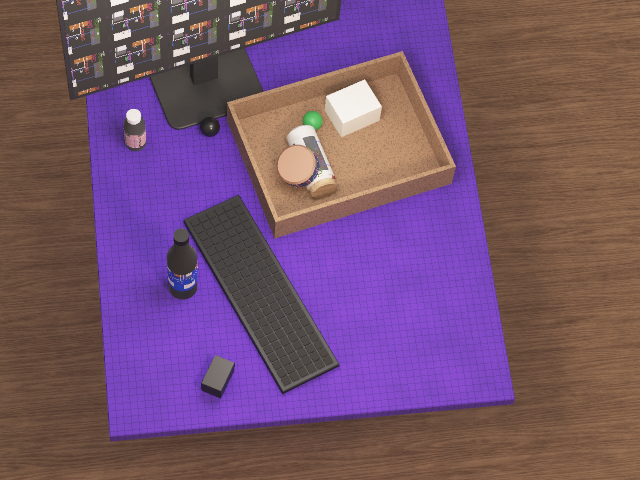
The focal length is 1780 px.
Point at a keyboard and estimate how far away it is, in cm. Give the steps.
Pixel: (261, 294)
Edges: (234, 308), (287, 278)
Apparent span = √((287 - 234)² + (308 - 278)²) = 61 px
Actual span ≈ 12.6 cm
Distance from the camera = focal length × actual span / apparent span = 1780 × 12.6 / 61 = 367.7 cm
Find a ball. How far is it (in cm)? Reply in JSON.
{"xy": [313, 119], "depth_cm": 378.4}
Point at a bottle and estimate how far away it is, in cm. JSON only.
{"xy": [134, 130], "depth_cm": 370.2}
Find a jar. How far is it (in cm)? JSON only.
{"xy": [325, 171], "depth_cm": 370.5}
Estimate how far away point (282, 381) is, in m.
3.54
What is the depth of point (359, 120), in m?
3.79
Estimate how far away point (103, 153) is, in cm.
377.0
